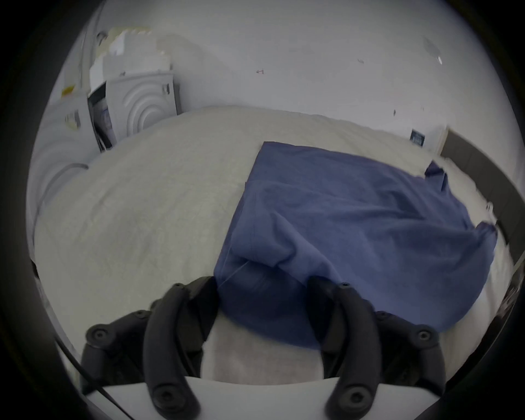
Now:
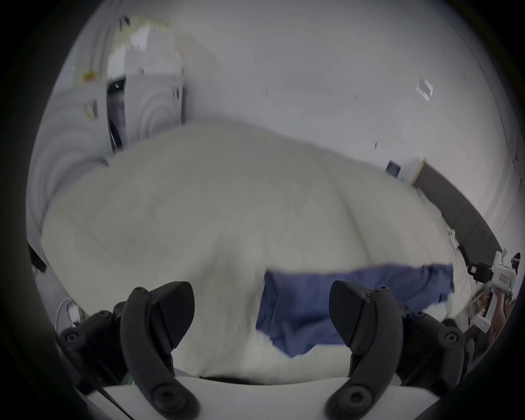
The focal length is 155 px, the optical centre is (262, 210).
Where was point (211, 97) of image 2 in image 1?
[205, 86]
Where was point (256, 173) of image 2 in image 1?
[241, 142]
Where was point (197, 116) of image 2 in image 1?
[194, 108]
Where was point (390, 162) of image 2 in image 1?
[413, 131]
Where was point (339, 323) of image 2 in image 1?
on the gripper
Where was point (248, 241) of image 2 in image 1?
[196, 234]
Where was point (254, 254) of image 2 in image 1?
[199, 259]
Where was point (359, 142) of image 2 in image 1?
[376, 110]
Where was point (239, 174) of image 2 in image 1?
[216, 146]
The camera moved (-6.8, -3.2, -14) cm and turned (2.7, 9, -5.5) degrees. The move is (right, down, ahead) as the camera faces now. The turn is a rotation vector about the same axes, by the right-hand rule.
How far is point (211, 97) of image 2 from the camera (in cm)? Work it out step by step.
Same point in image 1: (205, 86)
Lens distortion: too large to triangulate
Estimated depth ≈ 95.5 cm
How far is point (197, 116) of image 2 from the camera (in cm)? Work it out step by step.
Same point in image 1: (194, 108)
Lens distortion: too large to triangulate
Estimated depth ≈ 105.5 cm
